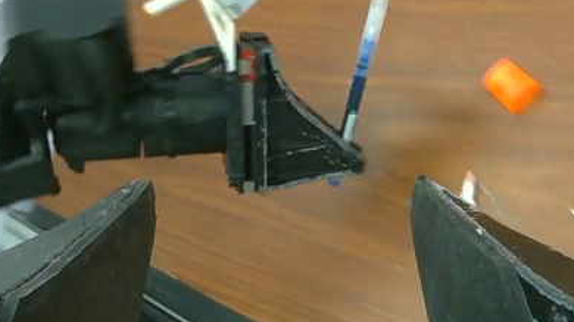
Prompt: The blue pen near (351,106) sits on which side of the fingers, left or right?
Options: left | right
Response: right

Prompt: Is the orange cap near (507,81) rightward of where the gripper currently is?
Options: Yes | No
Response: Yes

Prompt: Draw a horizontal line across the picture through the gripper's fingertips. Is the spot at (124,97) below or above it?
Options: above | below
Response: above

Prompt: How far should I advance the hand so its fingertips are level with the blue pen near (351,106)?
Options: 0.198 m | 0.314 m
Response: 0.198 m

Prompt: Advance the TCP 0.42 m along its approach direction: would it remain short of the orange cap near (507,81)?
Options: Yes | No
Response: No

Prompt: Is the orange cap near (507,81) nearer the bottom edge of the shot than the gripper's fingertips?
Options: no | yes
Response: no

